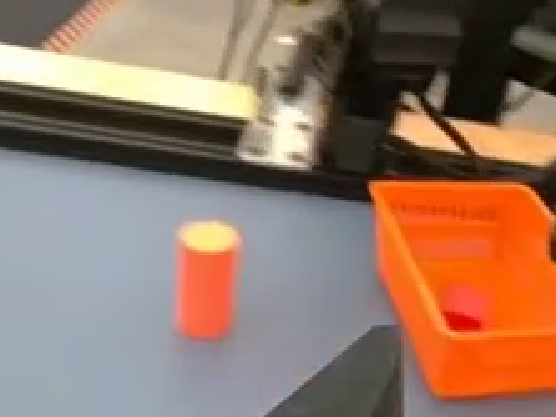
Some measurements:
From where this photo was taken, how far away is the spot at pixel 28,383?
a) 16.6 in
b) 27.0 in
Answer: a) 16.6 in
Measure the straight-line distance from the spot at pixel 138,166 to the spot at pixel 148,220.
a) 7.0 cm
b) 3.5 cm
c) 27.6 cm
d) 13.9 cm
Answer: a) 7.0 cm
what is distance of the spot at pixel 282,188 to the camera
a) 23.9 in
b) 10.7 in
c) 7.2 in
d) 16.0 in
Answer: a) 23.9 in
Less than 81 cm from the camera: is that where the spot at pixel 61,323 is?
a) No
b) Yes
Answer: b) Yes
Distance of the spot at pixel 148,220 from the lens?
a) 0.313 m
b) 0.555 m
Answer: b) 0.555 m
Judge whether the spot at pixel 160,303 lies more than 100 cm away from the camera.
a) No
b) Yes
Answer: a) No
